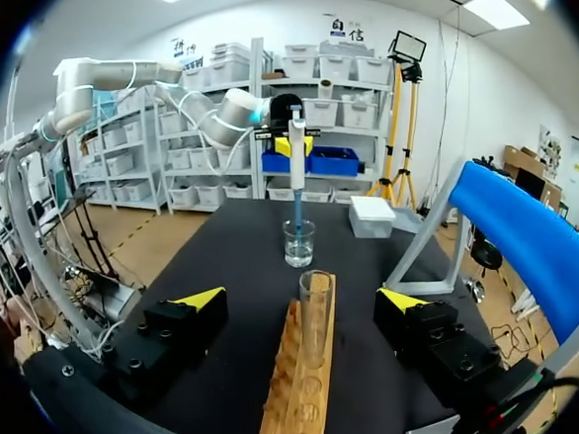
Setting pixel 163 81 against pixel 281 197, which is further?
pixel 281 197

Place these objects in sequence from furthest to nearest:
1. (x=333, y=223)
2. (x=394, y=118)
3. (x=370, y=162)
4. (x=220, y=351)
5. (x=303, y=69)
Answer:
(x=370, y=162)
(x=303, y=69)
(x=394, y=118)
(x=333, y=223)
(x=220, y=351)

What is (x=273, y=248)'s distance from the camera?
0.488 metres

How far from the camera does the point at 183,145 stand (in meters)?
2.338

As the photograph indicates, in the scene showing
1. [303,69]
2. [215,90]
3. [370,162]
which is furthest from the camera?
[370,162]

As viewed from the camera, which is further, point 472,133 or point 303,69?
point 472,133

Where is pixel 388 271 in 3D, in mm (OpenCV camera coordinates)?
(213, 118, 403)

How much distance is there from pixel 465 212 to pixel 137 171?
125.17 inches

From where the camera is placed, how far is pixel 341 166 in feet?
5.591

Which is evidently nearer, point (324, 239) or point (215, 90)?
point (324, 239)

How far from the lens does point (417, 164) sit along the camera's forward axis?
81.69 inches

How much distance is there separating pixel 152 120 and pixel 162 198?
3.685 ft

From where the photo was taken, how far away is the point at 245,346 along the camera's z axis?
0.265 m

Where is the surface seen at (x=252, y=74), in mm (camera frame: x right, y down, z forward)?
(-339, -1222, 1478)

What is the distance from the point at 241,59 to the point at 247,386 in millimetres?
2207

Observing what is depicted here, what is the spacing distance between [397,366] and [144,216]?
2936 mm

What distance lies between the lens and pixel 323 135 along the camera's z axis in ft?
7.084

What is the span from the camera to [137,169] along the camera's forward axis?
2.382 m

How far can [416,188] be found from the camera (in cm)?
220.7

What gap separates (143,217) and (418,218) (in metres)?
2.883

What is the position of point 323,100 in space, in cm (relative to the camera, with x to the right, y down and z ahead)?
(25.2, -90.3, 142.1)

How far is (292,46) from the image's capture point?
138.7 cm

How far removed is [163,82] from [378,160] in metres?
2.075
